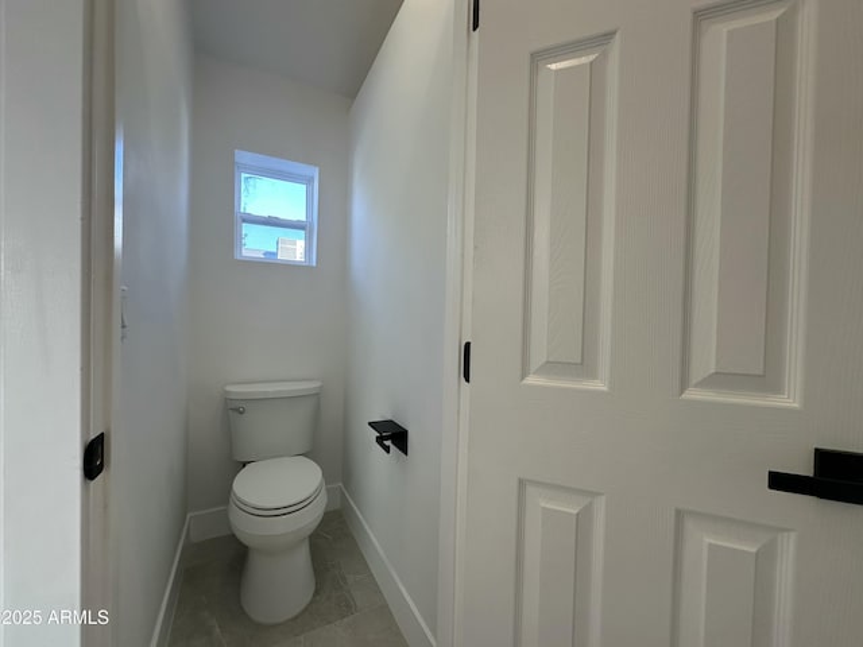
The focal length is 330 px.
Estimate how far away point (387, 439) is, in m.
1.296
